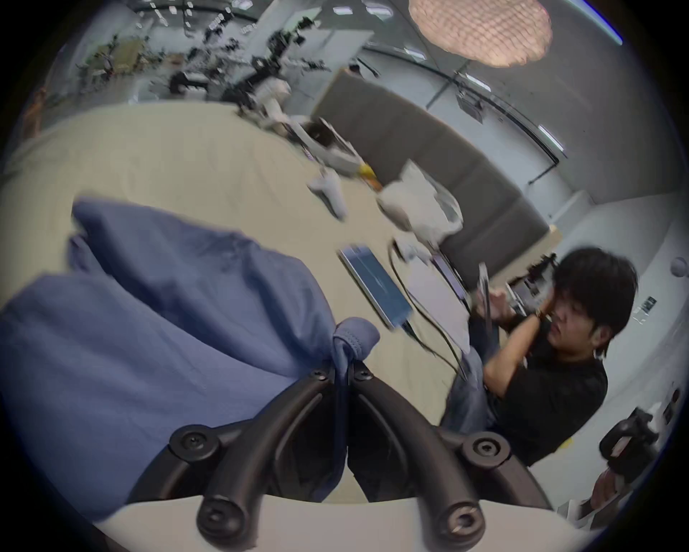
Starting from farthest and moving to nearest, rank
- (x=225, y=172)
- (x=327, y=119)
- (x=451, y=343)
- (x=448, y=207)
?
(x=327, y=119) → (x=448, y=207) → (x=451, y=343) → (x=225, y=172)

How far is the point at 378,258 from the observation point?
363mm

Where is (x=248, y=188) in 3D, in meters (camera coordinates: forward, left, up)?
(0.280, 0.154, 0.141)

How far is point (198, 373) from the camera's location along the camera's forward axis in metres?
0.113

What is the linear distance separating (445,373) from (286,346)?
26.1cm

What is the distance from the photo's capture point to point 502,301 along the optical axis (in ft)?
1.443

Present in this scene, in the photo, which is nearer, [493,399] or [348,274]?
[348,274]

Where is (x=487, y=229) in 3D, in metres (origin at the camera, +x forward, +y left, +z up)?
(0.547, -0.464, 0.155)

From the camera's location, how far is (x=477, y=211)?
0.548 m

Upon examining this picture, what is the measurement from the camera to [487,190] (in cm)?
50.9

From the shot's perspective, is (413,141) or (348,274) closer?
(348,274)

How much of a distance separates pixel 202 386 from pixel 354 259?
256mm

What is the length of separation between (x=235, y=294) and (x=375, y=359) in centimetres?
16.4

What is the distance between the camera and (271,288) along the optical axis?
17.6 cm

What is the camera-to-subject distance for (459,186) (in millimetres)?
553

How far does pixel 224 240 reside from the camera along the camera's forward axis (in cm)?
18.8

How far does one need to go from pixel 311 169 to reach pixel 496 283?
0.690 m

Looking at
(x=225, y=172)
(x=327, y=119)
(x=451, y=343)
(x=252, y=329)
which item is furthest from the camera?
(x=327, y=119)

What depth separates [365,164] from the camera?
0.667m

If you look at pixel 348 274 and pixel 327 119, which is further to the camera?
pixel 327 119

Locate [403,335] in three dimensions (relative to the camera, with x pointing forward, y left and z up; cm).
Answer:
(27.5, -8.4, -8.4)

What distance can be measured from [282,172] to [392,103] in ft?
1.907

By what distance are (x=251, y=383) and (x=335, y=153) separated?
55.3 centimetres
